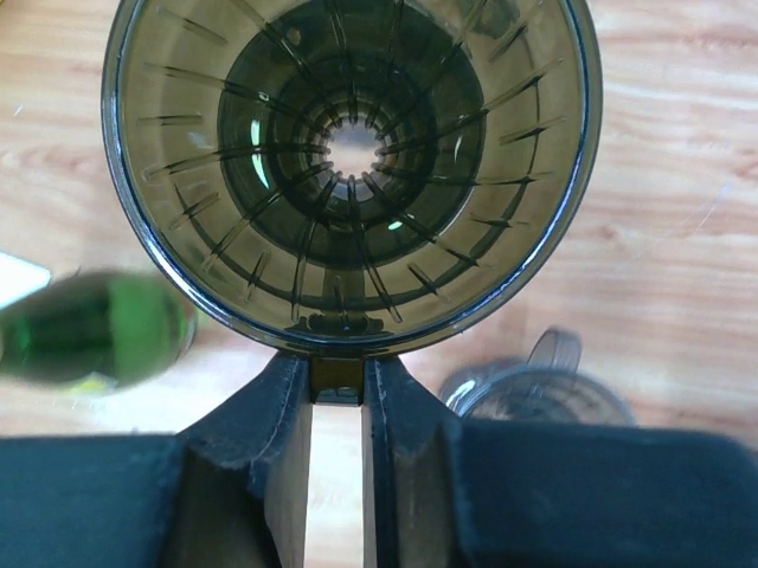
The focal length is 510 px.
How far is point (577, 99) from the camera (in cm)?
10.4
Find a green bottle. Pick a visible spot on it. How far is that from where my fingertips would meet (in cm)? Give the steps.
Where the fingertips would meet: pixel (314, 342), depth: about 14.9 cm
Green bottle: pixel (97, 331), depth: about 22.9 cm
Ahead = object depth - fingertip depth = 22.9 - 14.9 = 8.0 cm
Right of the fingertips: about -10.1 cm
Down from the fingertips: about 0.5 cm
Total distance = sqrt(ahead^2 + right^2 + down^2) = sqrt(8.0^2 + (-10.1)^2 + 0.5^2) = 12.9 cm
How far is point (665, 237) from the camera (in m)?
0.334
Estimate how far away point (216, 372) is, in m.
0.345
